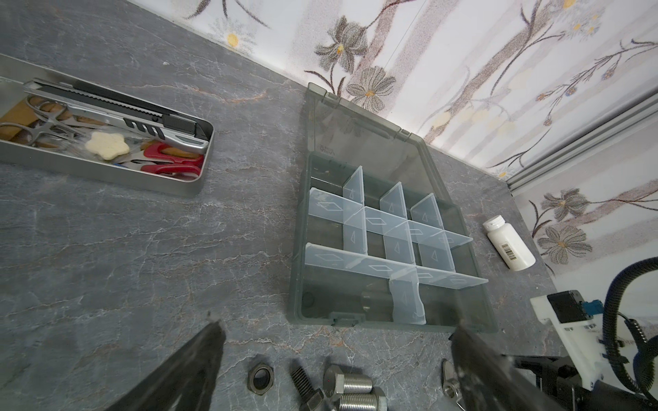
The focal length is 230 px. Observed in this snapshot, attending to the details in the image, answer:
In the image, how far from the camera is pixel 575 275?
0.596 meters

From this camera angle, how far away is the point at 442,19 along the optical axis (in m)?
0.414

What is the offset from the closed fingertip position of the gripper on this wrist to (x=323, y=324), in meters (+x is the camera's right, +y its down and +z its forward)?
(-0.010, 0.053, 0.115)

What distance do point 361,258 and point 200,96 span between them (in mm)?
302

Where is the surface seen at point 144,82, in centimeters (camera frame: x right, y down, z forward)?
(-24.1, -14.4, 29.1)

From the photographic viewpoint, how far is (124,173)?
0.702ft

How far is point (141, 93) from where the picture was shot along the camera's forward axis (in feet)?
0.923

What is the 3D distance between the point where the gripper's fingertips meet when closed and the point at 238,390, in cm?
16.7

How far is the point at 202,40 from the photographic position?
37.4 centimetres

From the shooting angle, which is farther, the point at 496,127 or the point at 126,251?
the point at 496,127

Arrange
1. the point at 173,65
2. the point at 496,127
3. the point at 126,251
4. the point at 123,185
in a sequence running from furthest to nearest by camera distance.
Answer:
the point at 496,127 > the point at 173,65 > the point at 123,185 > the point at 126,251

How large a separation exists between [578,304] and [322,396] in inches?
11.78

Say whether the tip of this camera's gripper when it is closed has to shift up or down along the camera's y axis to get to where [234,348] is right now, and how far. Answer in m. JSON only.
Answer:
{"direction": "down", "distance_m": 0.075}

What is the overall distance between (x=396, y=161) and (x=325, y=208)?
0.238 m

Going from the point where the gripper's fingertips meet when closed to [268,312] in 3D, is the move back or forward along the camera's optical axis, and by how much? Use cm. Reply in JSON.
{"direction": "forward", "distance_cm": 14.2}

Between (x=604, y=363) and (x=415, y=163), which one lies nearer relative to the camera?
(x=604, y=363)

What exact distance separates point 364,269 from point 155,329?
21.7 centimetres

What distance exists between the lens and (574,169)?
0.644 m

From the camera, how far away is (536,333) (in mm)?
437

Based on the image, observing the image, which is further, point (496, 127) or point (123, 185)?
point (496, 127)

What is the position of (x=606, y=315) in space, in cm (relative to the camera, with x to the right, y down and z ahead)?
(28.5, 11.1, 24.0)

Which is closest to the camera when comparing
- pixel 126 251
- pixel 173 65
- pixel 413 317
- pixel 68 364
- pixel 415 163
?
pixel 68 364

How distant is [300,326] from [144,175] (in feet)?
0.686

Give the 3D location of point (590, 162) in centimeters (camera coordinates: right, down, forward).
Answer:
(69.1, -10.2, 61.9)

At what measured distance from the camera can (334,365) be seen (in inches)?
9.63

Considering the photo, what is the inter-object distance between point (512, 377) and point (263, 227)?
25.3 centimetres

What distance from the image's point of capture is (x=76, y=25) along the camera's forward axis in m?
0.282
